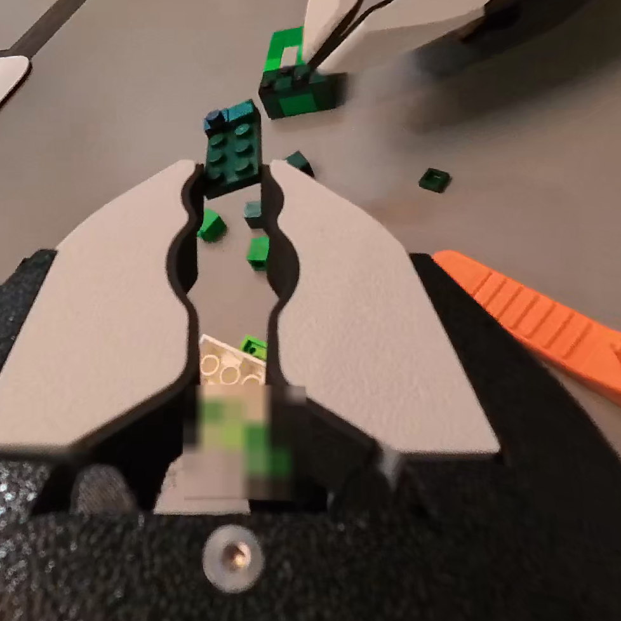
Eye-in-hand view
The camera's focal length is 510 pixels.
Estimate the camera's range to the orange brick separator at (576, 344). The orange brick separator at (576, 344) sits about 14.9 centimetres away.
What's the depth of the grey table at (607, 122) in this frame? Its depth is about 18.4 centimetres.
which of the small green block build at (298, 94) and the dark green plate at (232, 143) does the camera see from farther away Probably the small green block build.
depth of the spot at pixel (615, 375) Maybe 14.1 centimetres.
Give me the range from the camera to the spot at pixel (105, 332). 7.7 centimetres or so.
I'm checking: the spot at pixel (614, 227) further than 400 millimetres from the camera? no
